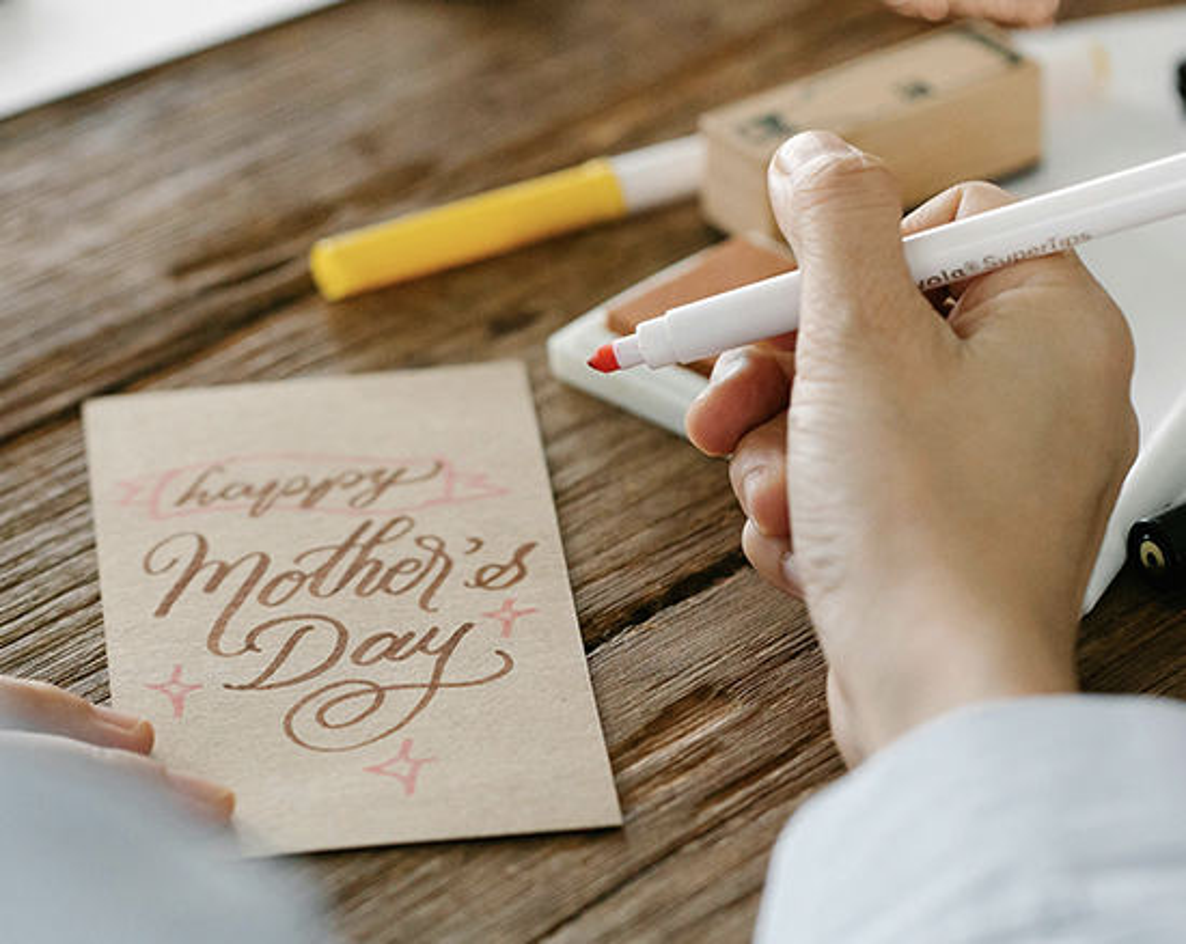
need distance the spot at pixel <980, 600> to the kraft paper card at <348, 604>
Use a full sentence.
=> The spot at pixel <980, 600> and the kraft paper card at <348, 604> sit about 14.9 cm from each other.
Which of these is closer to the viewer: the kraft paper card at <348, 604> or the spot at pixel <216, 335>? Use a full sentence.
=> Out of the kraft paper card at <348, 604> and the spot at pixel <216, 335>, closest to the camera is the kraft paper card at <348, 604>.
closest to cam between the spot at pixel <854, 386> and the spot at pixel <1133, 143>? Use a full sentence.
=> In the comparison between the spot at pixel <854, 386> and the spot at pixel <1133, 143>, the closer to the camera is the spot at pixel <854, 386>.
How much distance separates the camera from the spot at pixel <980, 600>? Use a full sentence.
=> The picture puts the spot at pixel <980, 600> at a depth of 35.0 cm.
